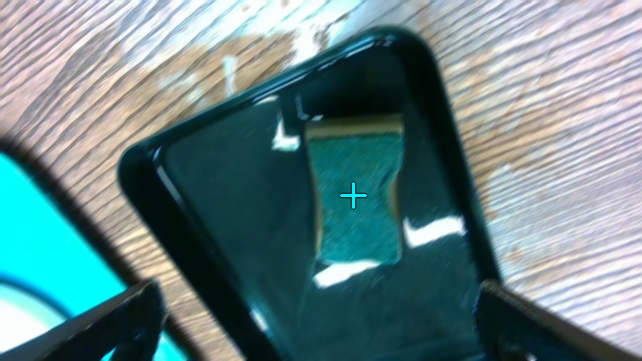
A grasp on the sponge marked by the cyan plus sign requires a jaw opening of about 4.8 cm.
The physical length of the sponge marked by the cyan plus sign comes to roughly 9.0 cm.
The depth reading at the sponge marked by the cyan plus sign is 19.3 cm.
